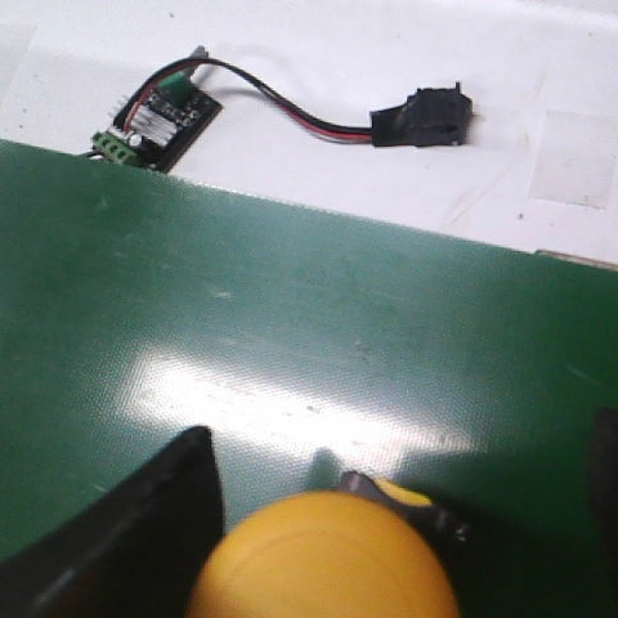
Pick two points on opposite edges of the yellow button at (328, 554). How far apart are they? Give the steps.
True size ≈ 3.0 cm
Edge pixels: (213, 554), (433, 554)
Size in pixels = 433 - 213 = 220 px
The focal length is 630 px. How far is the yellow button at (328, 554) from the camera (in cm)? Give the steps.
Depth = focal length · true size / size in pixels = 630 · 3.0 / 220 = 8.6 cm
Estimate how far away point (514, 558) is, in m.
0.151
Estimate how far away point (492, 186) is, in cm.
25.9
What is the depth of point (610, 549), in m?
0.107
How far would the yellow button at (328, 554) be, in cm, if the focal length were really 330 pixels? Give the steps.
Depth = focal length · true size / size in pixels = 330 · 3.0 / 220 = 4.5 cm
